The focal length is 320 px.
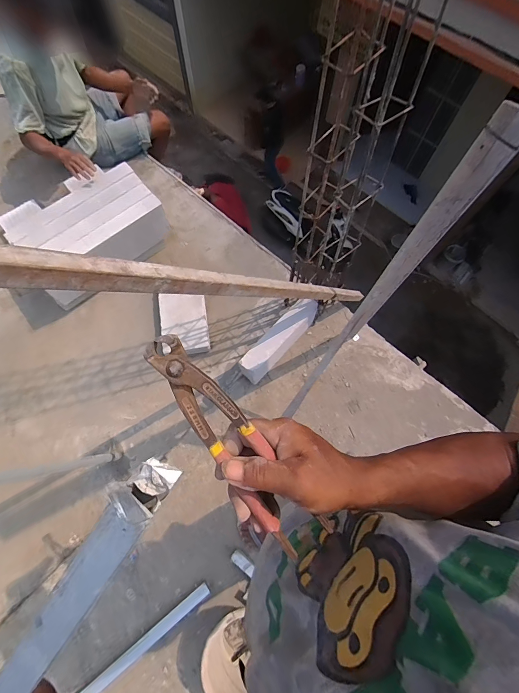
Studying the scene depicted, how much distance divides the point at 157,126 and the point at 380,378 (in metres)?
1.843

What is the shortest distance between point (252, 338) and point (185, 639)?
1.158 metres

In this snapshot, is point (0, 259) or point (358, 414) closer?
point (0, 259)

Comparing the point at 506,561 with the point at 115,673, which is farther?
the point at 115,673

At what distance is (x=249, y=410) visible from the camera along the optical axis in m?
1.350

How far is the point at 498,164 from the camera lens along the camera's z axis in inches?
23.18

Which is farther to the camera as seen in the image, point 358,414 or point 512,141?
point 358,414

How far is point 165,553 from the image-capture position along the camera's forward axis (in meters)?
1.165

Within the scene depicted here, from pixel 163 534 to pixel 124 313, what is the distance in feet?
3.390

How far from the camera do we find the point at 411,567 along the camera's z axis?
0.228 m

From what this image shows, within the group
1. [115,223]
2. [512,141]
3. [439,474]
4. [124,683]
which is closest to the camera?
[439,474]

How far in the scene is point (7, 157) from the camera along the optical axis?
6.318 feet

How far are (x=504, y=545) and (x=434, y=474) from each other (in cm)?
8.2

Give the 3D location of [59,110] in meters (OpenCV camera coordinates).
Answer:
(-0.975, -1.151, 1.581)

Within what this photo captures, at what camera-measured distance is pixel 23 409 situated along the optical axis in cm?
144.1

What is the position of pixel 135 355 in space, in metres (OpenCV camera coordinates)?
(-0.586, 0.044, 1.534)

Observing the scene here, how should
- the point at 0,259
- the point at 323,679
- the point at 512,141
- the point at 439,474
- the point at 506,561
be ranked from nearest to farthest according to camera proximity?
the point at 506,561 < the point at 323,679 < the point at 439,474 < the point at 0,259 < the point at 512,141

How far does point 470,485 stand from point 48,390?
1641 millimetres

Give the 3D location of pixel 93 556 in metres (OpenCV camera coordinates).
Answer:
(-0.128, 0.162, 0.251)

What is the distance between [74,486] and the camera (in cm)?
136.1

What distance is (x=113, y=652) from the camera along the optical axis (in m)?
1.120

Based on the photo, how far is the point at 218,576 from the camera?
1175 mm

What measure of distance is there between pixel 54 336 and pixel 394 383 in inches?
60.95
